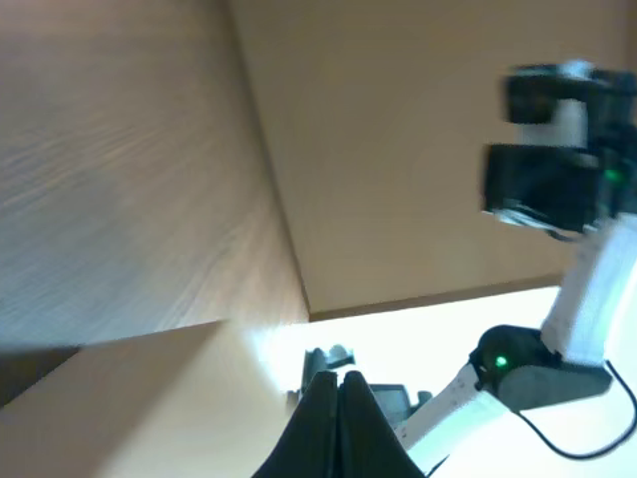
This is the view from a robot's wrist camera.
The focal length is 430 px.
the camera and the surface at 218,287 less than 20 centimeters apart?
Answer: No
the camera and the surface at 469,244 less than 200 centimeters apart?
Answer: Yes
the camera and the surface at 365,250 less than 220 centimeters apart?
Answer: Yes
